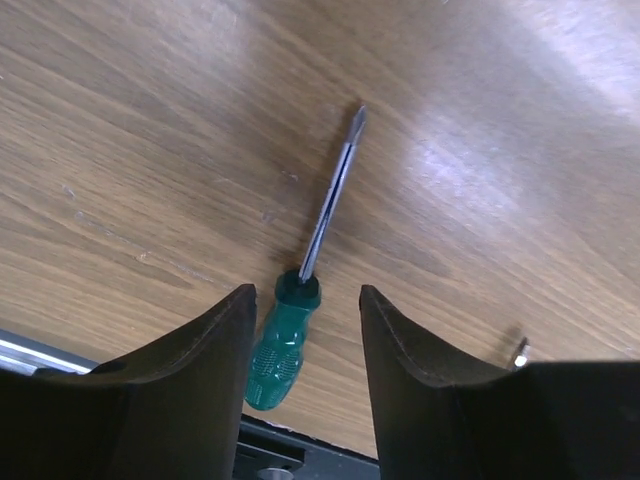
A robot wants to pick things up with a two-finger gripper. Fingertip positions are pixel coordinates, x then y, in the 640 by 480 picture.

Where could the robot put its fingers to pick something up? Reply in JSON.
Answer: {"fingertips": [[244, 287], [342, 305]]}

